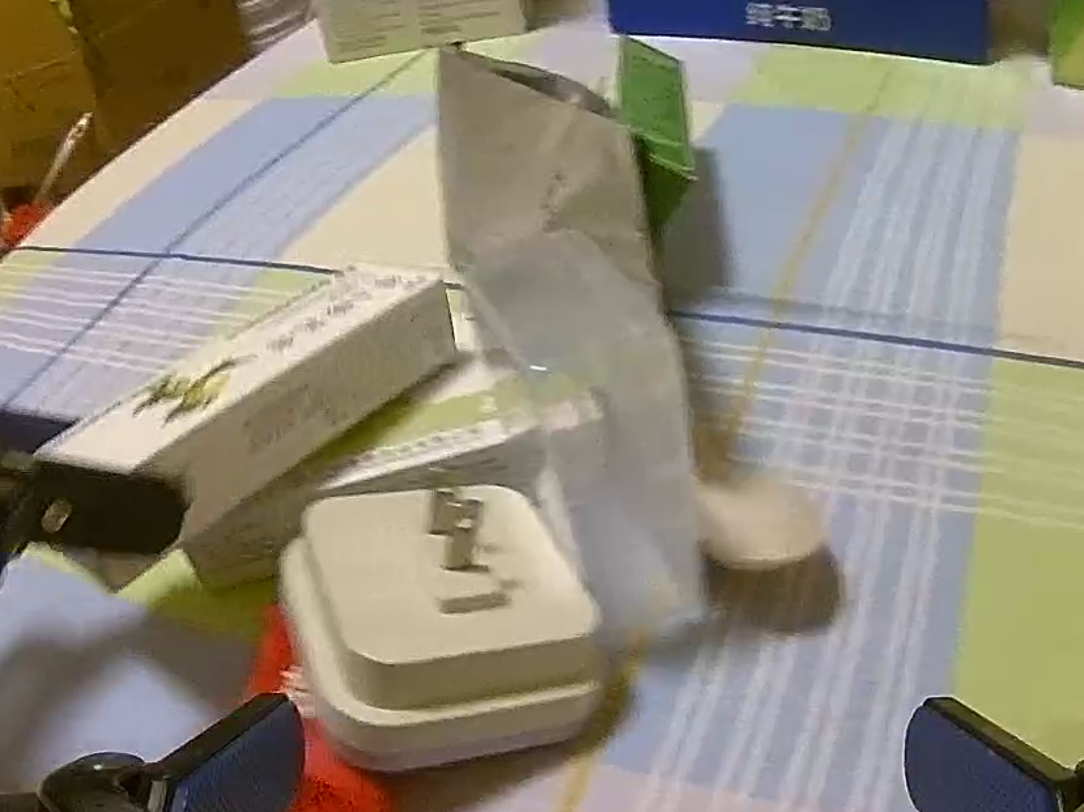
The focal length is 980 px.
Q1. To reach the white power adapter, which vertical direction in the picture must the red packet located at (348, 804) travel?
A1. up

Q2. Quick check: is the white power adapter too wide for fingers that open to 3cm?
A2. yes

